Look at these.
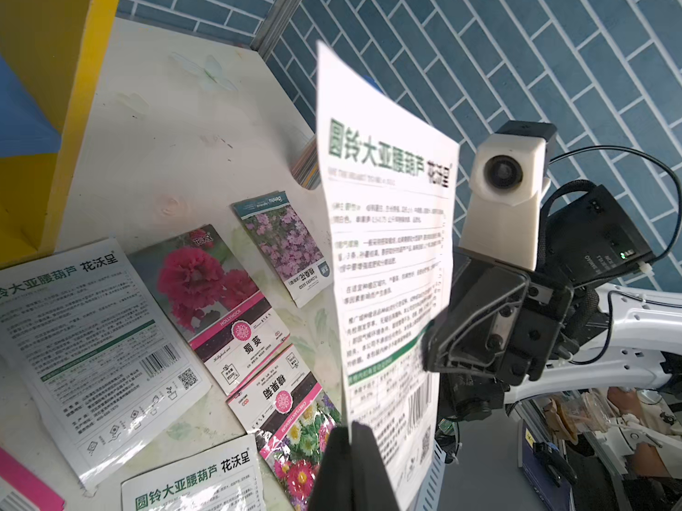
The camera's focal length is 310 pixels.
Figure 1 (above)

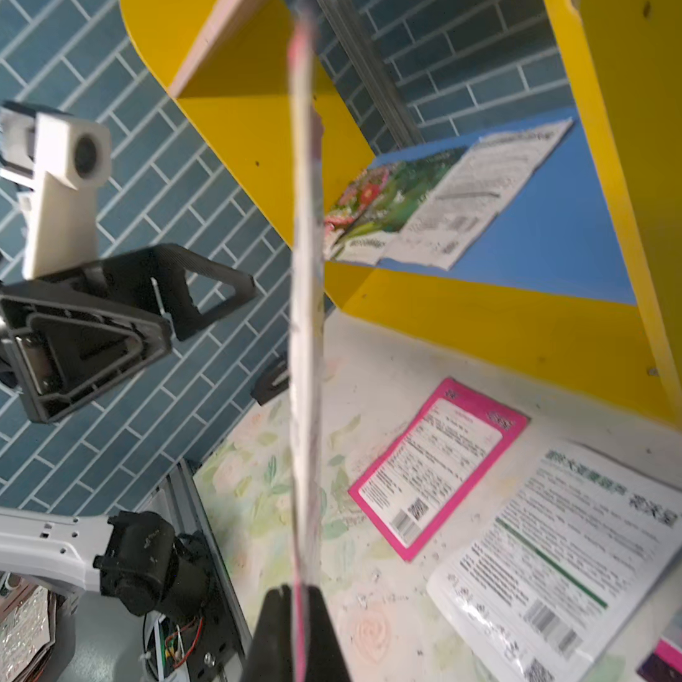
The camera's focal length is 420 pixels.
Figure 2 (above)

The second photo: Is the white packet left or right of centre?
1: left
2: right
2

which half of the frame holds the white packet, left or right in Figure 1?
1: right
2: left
2

